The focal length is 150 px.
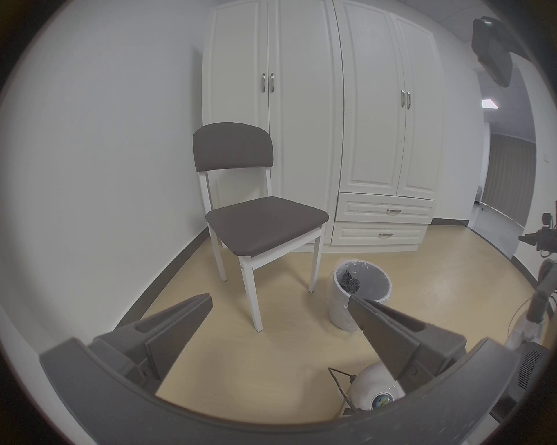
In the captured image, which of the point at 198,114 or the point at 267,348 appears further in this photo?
the point at 198,114

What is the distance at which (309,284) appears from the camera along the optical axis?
780 mm

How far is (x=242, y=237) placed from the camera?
15.73 inches

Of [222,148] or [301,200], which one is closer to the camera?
[222,148]

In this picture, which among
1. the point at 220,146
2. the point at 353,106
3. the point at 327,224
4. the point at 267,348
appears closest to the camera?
the point at 267,348

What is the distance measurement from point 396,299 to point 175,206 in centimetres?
140.2

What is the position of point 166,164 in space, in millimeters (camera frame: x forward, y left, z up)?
(734, 663, 350)

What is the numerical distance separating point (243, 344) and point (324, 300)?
0.427m

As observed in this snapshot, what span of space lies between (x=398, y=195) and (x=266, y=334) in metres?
1.069

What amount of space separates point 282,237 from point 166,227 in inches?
30.40

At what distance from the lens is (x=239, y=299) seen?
0.692 m

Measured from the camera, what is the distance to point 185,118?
0.816 metres

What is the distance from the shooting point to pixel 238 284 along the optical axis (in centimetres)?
78.9

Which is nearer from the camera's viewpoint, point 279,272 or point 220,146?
point 220,146

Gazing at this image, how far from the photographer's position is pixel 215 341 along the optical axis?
48.5 cm

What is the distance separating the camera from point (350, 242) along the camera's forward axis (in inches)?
38.26

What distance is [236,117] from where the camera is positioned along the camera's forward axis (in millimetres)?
704

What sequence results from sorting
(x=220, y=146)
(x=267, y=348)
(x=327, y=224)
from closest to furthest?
(x=267, y=348), (x=220, y=146), (x=327, y=224)

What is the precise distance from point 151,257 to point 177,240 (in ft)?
0.775

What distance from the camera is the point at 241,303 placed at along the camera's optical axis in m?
0.670

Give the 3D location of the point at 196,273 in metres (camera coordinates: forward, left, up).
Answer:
(0.846, 0.509, -0.319)

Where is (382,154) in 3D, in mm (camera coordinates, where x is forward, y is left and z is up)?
(710, -602, 396)

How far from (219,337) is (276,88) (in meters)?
1.208
